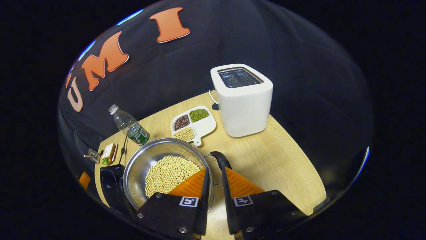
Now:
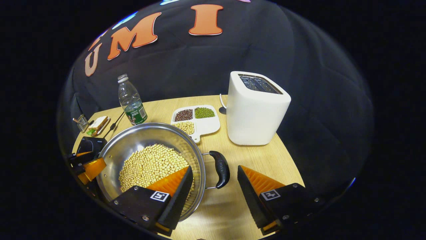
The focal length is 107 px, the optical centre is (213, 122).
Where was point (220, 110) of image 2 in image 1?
[213, 107]
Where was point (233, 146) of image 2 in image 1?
[233, 140]
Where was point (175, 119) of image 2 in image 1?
[175, 128]
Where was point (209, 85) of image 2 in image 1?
[196, 85]
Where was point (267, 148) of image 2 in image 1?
[265, 134]
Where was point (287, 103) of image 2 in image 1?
[270, 90]
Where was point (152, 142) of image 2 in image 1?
[161, 155]
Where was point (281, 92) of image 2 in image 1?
[261, 80]
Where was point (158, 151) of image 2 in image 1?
[169, 162]
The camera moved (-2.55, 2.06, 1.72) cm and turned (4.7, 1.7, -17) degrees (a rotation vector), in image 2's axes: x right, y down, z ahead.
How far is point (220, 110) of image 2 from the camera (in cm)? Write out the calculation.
In image 1: (213, 107)
Lens distortion: small
Corrected for the turn = (213, 107) rotated by (-4.7, -1.7, 17) degrees = (213, 116)
Disparity in x = 213 - 220 = -7 px, too small to triangulate
Depth ~ 41.1 cm
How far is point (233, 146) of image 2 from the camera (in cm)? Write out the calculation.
In image 1: (233, 140)
Lens distortion: too large to triangulate
Depth ~ 26.3 cm
